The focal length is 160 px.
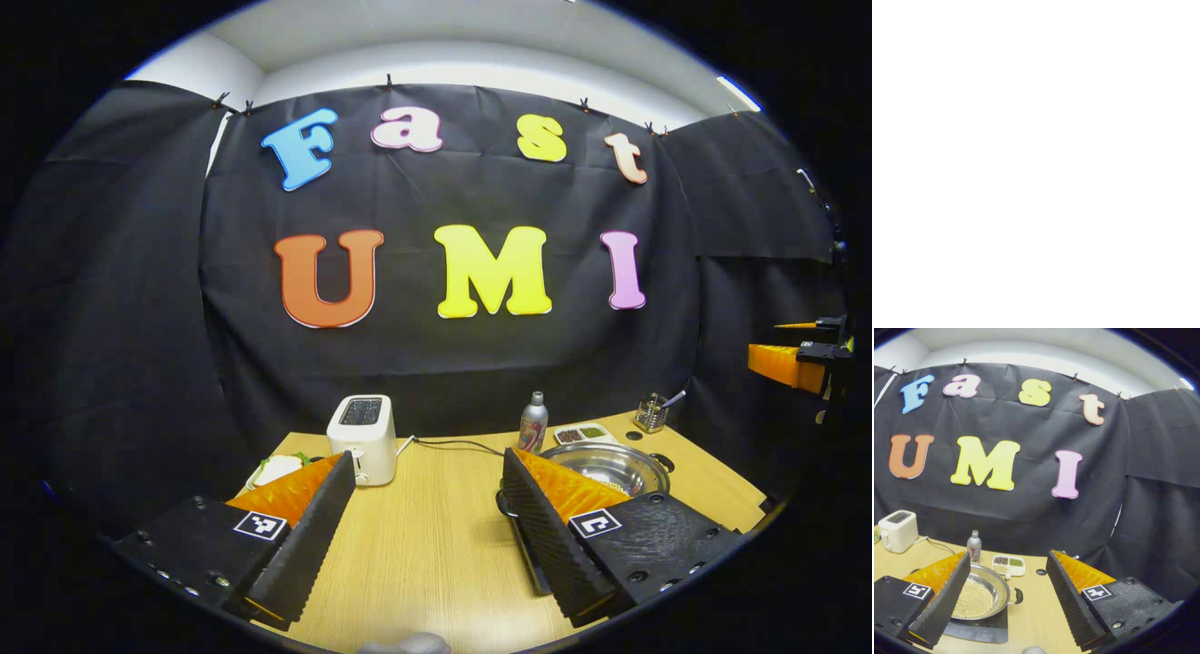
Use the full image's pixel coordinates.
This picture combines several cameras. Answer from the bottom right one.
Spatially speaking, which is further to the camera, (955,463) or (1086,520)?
(1086,520)

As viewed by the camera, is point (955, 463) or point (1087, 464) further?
point (1087, 464)

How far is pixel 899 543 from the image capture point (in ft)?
1.392

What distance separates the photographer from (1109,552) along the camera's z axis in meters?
0.909

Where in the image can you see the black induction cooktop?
(981,631)

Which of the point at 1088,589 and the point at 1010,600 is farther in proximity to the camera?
the point at 1010,600

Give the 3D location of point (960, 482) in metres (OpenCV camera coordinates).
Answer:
(-0.405, -0.054, 0.753)

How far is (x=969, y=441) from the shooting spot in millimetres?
752

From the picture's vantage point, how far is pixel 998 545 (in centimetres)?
83.7

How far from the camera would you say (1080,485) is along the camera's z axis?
892 mm

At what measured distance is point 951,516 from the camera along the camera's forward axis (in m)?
0.751

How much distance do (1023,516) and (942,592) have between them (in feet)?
2.597

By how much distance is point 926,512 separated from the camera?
707 mm

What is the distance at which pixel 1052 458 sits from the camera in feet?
2.819

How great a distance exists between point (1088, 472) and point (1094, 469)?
0.183 ft

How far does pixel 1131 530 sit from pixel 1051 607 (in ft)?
2.321

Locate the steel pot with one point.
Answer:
(983, 601)

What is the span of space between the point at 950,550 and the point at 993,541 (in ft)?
0.883

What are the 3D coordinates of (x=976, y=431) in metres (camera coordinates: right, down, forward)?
(-0.327, -0.389, 0.763)
